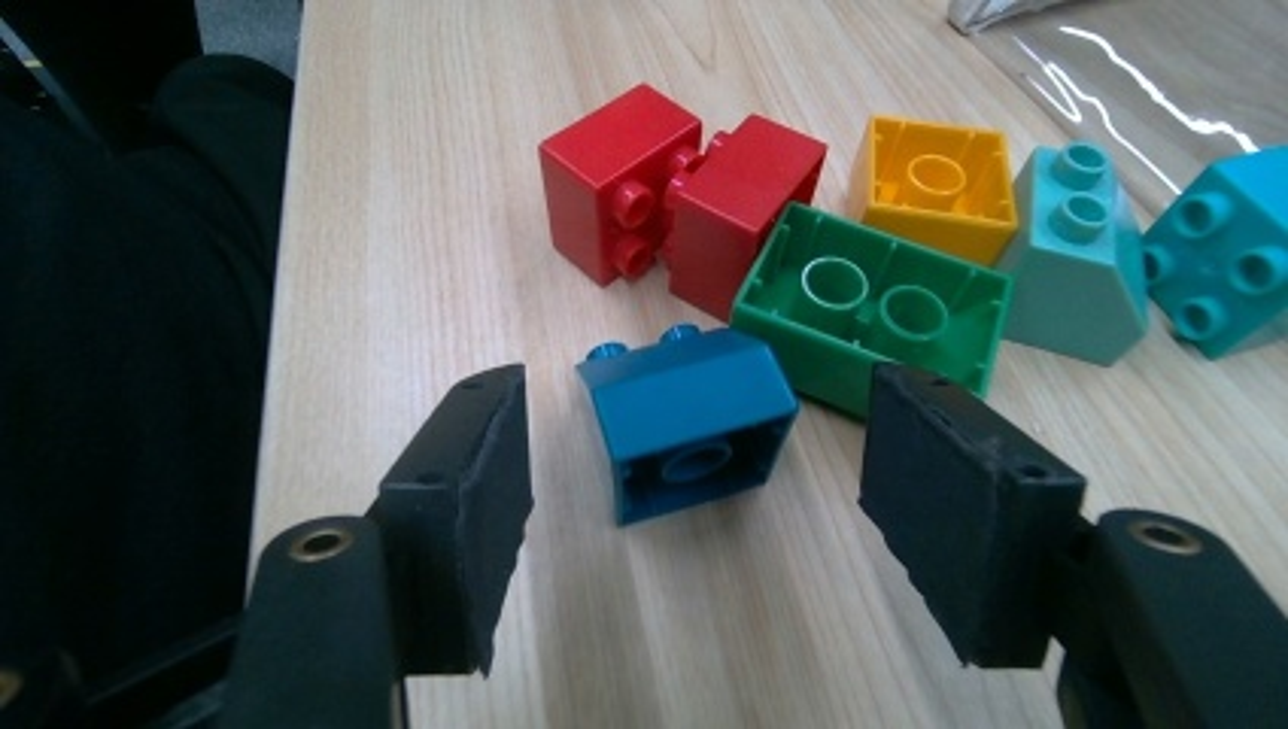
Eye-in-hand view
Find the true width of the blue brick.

1.2 inches or so.

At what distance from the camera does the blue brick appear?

It's about 4.2 inches away.

